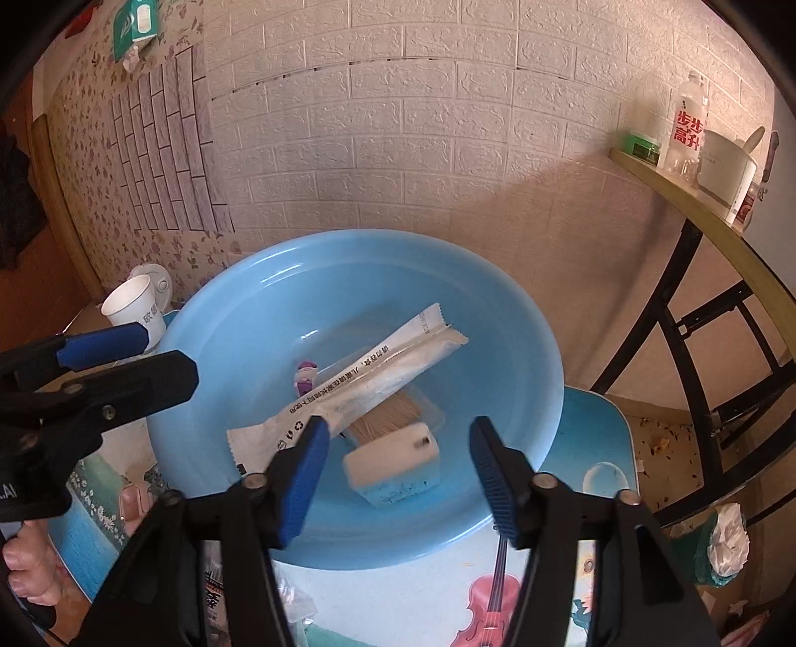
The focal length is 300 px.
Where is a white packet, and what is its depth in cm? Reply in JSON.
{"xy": [424, 340], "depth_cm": 22.3}
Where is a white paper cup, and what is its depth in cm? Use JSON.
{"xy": [139, 295], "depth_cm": 23.1}
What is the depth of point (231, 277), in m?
0.218
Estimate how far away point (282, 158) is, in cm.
56.0
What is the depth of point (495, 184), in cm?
50.1
